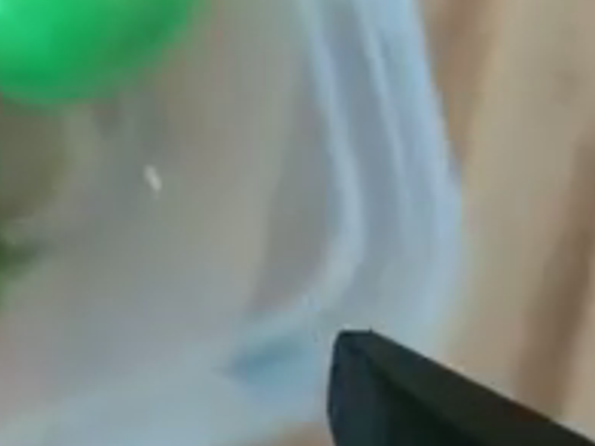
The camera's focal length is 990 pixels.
depth reading for point (321,340) - 0.23 meters
camera range to point (572,47) - 0.25 meters
depth reading for point (144,184) - 0.20 meters
point (196,407) vs point (578,111) farther - point (578,111)
distance point (321,340) to point (581,22) - 0.10 meters
estimated 3D distance, point (196,407) to point (572,47) - 0.12 meters
